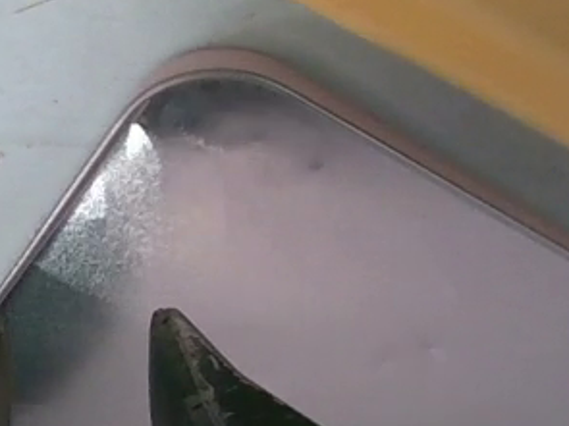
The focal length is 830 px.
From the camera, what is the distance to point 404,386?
0.214 m

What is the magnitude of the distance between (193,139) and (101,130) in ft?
0.062

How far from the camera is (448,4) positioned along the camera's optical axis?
0.145m

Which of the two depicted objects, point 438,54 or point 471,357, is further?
point 471,357

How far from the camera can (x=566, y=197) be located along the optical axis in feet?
0.574

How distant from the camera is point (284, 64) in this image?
15.5 centimetres

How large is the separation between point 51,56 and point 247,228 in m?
0.056

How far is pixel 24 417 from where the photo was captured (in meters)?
0.233

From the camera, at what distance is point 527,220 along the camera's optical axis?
0.176 metres

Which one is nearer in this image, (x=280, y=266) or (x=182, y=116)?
(x=182, y=116)

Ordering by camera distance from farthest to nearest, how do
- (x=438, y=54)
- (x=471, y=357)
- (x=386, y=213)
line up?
1. (x=471, y=357)
2. (x=386, y=213)
3. (x=438, y=54)

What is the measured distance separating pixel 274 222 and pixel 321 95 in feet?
0.113

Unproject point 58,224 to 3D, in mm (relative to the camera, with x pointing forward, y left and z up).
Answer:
(183, 51, -3)

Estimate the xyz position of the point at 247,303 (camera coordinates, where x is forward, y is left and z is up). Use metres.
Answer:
(0.197, 0.009, -0.021)

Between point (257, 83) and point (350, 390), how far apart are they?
0.095 meters

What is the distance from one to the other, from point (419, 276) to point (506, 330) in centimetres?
2.6

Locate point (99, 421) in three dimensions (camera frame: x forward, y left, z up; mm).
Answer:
(232, 53, -60)

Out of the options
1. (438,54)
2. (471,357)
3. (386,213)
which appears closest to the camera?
(438,54)

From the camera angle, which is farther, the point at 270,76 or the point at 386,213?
the point at 386,213

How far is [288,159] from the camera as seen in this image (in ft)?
0.553

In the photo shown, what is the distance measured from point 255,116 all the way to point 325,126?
1.3 centimetres

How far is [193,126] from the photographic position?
0.537ft

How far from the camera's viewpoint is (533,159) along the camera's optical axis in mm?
169
